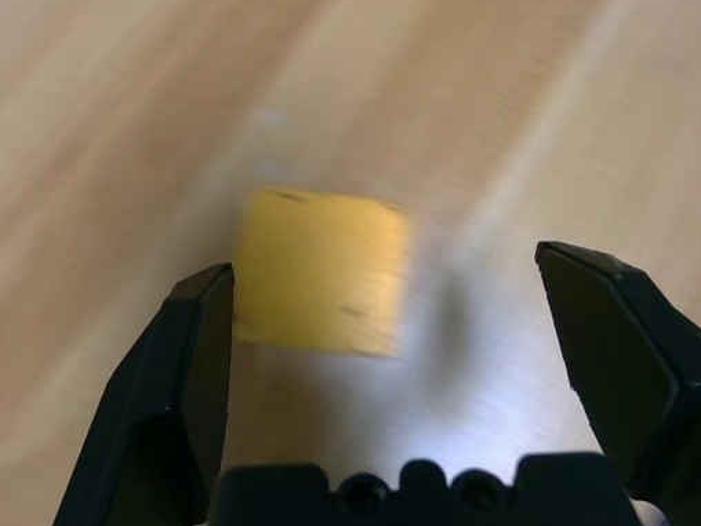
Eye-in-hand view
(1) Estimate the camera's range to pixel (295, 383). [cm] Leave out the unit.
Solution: 16.3
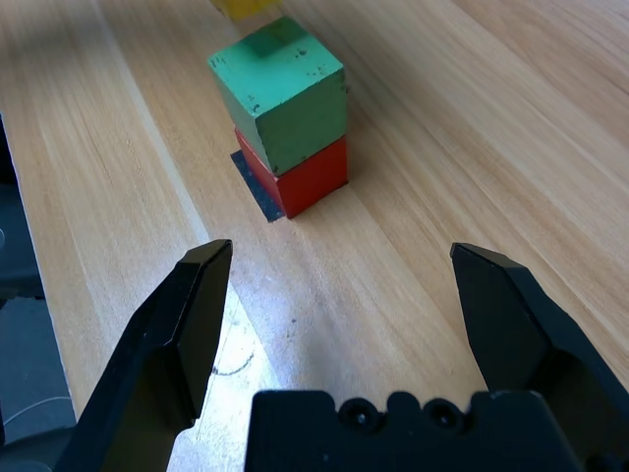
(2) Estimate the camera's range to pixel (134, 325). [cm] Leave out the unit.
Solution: 8.1
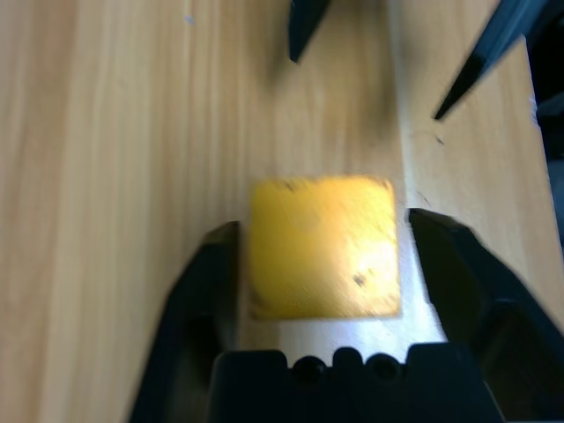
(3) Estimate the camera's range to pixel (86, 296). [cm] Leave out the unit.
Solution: 20.8
